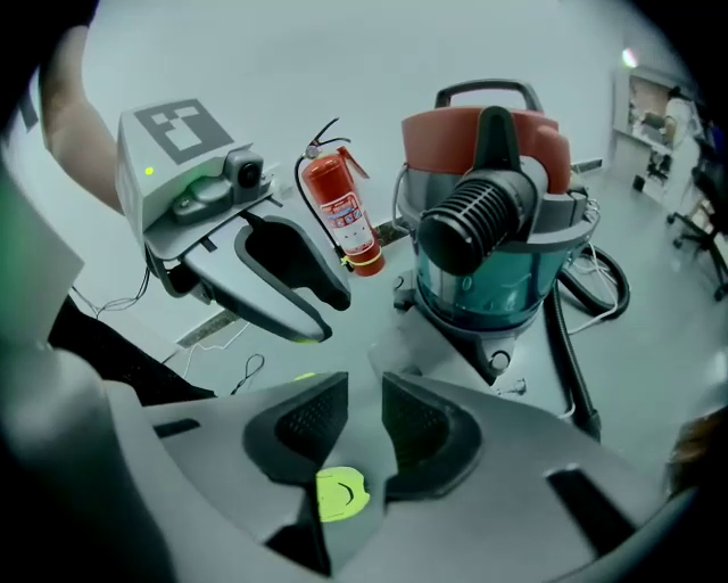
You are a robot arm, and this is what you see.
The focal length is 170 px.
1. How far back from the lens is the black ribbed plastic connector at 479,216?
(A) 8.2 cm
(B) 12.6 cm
A
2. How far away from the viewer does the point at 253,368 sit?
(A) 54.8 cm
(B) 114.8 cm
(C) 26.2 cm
A
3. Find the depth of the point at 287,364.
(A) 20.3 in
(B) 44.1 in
A
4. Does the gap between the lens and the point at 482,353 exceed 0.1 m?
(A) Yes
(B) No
A
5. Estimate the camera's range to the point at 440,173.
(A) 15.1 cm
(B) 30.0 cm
A
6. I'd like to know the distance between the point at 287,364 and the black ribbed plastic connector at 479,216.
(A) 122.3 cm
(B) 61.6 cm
B
